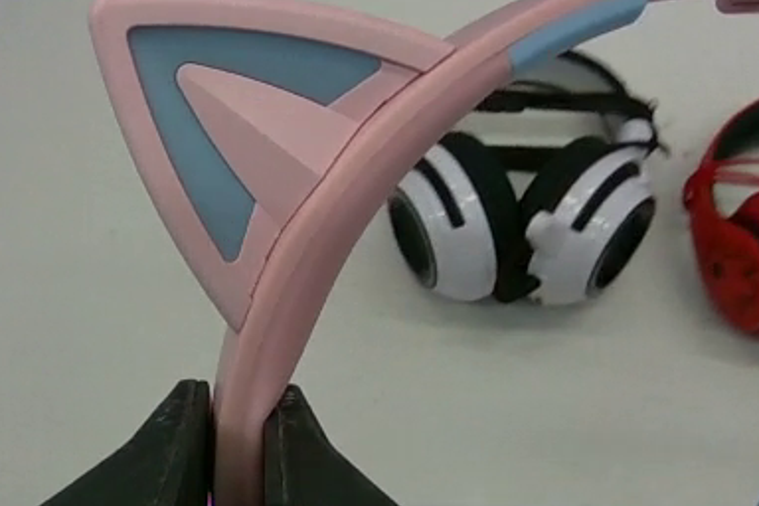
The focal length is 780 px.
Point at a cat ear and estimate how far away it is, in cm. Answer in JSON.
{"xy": [238, 89], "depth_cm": 11.8}
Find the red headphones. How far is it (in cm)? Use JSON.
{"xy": [758, 291], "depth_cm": 40.5}
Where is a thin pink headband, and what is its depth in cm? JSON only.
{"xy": [313, 163], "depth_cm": 11.6}
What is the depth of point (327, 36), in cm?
11.6
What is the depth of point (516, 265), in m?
0.421
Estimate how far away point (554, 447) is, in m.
0.444
